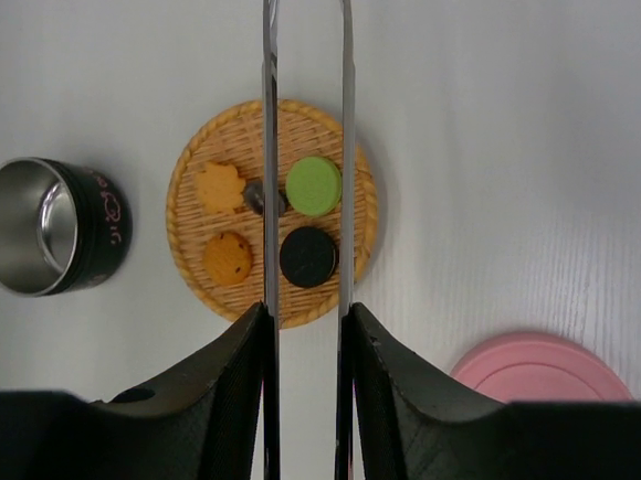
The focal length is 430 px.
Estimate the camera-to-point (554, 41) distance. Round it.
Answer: Its depth is about 29cm.
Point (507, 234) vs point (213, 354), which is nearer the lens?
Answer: Point (213, 354), by the look of it.
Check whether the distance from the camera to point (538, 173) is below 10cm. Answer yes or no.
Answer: No
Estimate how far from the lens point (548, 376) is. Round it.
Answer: Estimated at 28cm.
